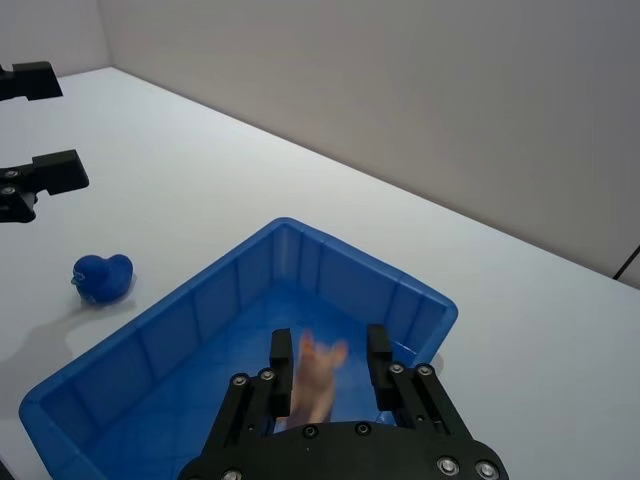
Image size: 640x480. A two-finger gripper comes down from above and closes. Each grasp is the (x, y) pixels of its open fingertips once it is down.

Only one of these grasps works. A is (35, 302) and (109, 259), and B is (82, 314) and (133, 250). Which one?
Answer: B

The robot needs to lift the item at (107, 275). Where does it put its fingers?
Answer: [[75, 306], [140, 261]]

